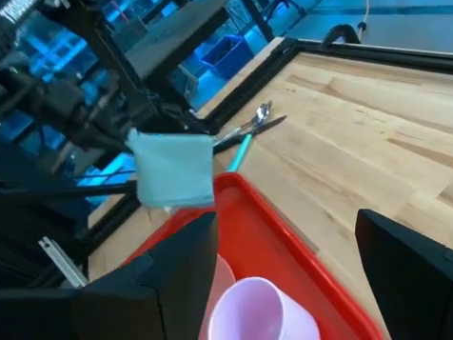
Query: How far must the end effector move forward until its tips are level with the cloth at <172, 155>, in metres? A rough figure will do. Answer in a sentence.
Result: Measured along the approach axis, the fingertips are short of the cloth at <172, 155> by 0.38 m.
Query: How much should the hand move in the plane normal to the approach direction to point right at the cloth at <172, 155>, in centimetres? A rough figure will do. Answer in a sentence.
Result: Aligning the claw with the cloth at <172, 155> in gripper coordinates takes 15 cm to the left and 10 cm down.
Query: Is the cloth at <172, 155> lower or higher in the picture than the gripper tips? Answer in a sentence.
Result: The cloth at <172, 155> is higher in the picture.
